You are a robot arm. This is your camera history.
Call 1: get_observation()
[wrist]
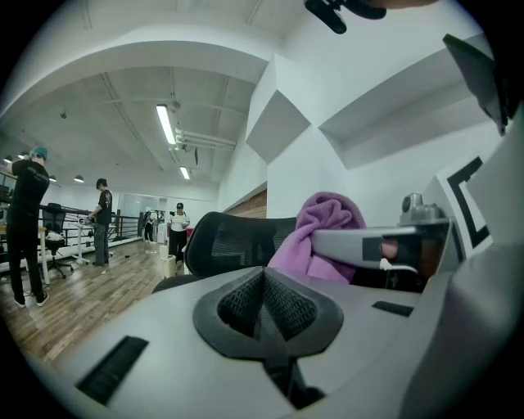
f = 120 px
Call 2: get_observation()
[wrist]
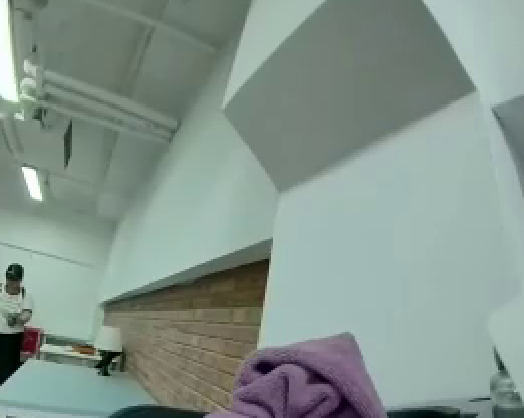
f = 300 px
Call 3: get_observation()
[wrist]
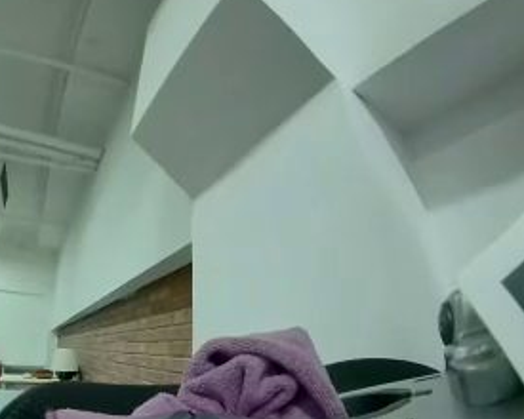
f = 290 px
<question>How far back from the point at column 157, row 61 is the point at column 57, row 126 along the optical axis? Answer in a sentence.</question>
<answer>The point at column 57, row 126 sits deeper in the scene than the point at column 157, row 61, by 161.8 cm.</answer>
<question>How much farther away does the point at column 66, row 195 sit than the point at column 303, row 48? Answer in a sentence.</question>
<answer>The additional distance from the camera to the point at column 66, row 195, beyond the point at column 303, row 48, is 260.1 cm.</answer>
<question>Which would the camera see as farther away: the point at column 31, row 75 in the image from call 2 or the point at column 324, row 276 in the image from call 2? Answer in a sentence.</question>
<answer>Between the point at column 31, row 75 in the image from call 2 and the point at column 324, row 276 in the image from call 2, the more distant from the lens is the point at column 31, row 75 in the image from call 2.</answer>
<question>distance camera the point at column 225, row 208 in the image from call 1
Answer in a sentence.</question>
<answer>Relative to the camera, the point at column 225, row 208 in the image from call 1 sits at a depth of 284.5 cm.</answer>
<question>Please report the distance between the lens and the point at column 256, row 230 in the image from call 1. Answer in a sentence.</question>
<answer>The depth of the point at column 256, row 230 in the image from call 1 is 31.1 cm.</answer>
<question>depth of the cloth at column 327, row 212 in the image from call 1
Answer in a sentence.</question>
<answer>The scene depth at the cloth at column 327, row 212 in the image from call 1 is 11.5 cm.</answer>
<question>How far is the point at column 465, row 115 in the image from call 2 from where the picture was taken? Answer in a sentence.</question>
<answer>The scene depth at the point at column 465, row 115 in the image from call 2 is 36.1 cm.</answer>
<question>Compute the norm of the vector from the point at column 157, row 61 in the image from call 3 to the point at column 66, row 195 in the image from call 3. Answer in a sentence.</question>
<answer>The real-world distance between the point at column 157, row 61 in the image from call 3 and the point at column 66, row 195 in the image from call 3 is approximately 321.8 cm.</answer>
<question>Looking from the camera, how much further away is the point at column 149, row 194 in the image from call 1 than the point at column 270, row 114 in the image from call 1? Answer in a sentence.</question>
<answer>Relative to the camera, the point at column 149, row 194 in the image from call 1 is deeper than the point at column 270, row 114 in the image from call 1 by 322.3 cm.</answer>
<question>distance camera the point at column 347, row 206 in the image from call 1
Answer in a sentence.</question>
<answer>From where the picture was taken, the point at column 347, row 206 in the image from call 1 is about 11.1 cm away.</answer>
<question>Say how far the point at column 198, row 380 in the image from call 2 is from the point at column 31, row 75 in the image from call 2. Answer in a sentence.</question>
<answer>From the point at column 198, row 380 in the image from call 2 to the point at column 31, row 75 in the image from call 2 it is 248.8 cm.</answer>
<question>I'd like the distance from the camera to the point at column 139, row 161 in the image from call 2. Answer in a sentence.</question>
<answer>The camera is separated from the point at column 139, row 161 in the image from call 2 by 340.5 cm.</answer>
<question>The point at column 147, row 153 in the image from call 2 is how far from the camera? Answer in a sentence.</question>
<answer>The estimated depth of the point at column 147, row 153 in the image from call 2 from the camera is 326.2 cm.</answer>
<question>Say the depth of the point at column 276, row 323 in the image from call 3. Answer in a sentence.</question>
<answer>The point at column 276, row 323 in the image from call 3 sits 39.7 cm from the camera.</answer>
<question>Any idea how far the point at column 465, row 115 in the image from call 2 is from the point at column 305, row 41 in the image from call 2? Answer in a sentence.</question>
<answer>The real-world distance between the point at column 465, row 115 in the image from call 2 and the point at column 305, row 41 in the image from call 2 is approximately 24.9 cm.</answer>
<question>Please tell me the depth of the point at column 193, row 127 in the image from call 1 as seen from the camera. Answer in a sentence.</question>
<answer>As far as I can tell, the point at column 193, row 127 in the image from call 1 is 234.8 cm from the camera.</answer>
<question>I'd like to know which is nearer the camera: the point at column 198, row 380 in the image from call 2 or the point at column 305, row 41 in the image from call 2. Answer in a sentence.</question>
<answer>Of the point at column 198, row 380 in the image from call 2 and the point at column 305, row 41 in the image from call 2, nearest the camera position is the point at column 305, row 41 in the image from call 2.</answer>
